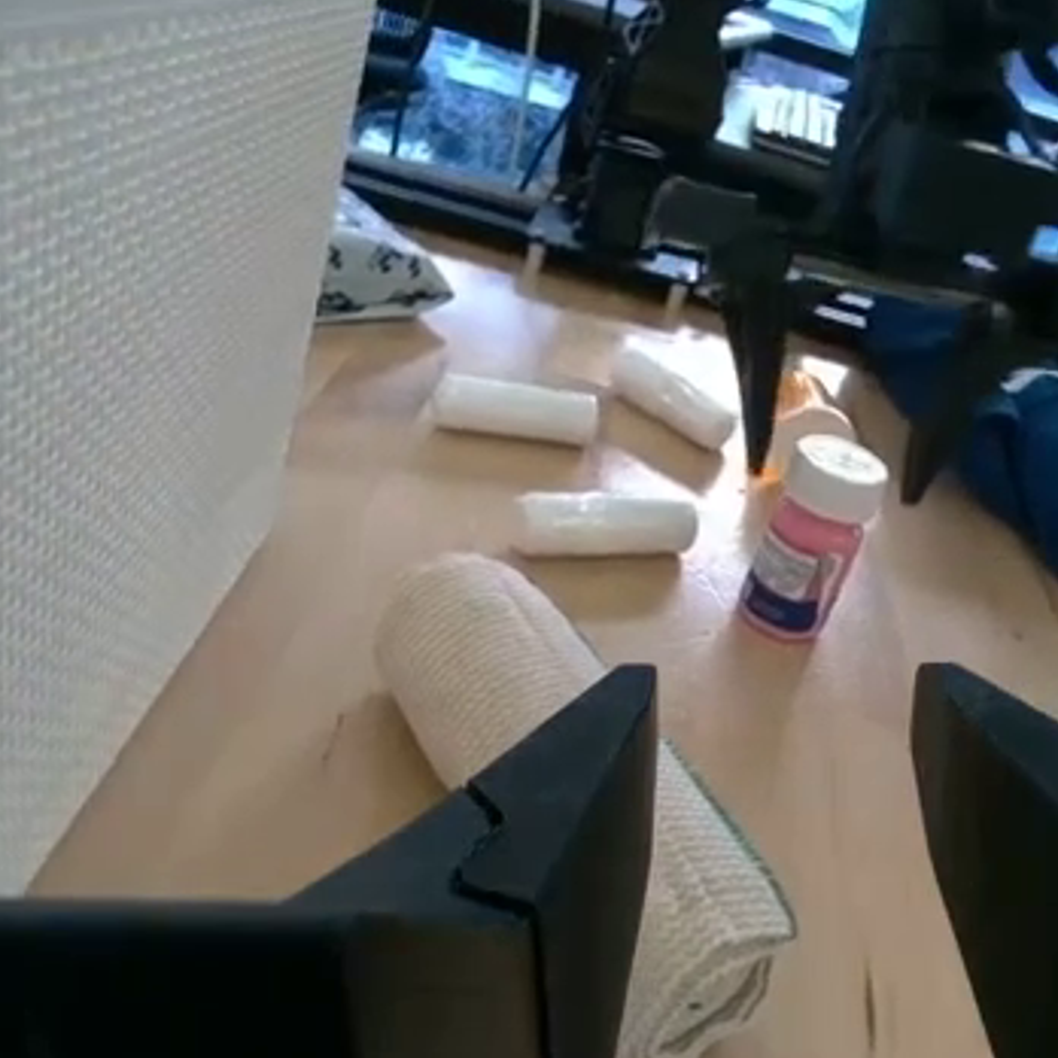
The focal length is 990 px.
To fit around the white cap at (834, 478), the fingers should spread 0.037 m.
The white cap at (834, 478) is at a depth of 0.383 m.
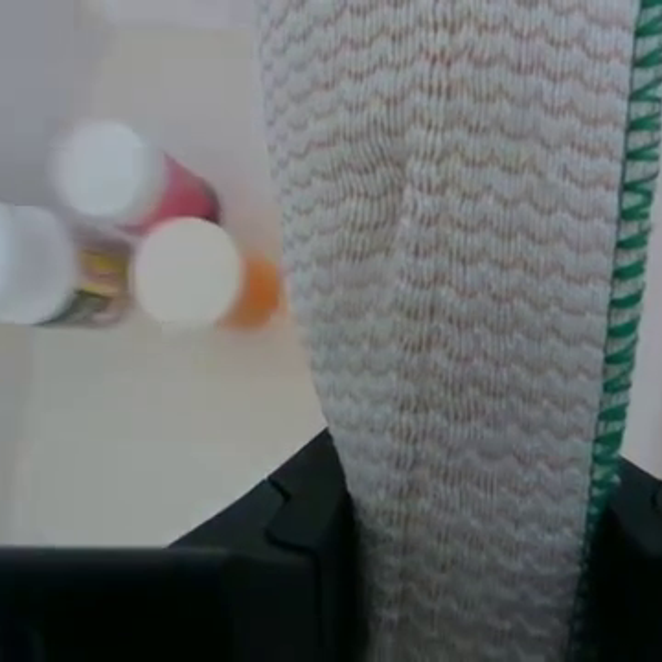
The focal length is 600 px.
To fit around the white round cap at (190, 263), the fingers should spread 0.048 m.
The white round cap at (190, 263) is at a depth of 0.251 m.
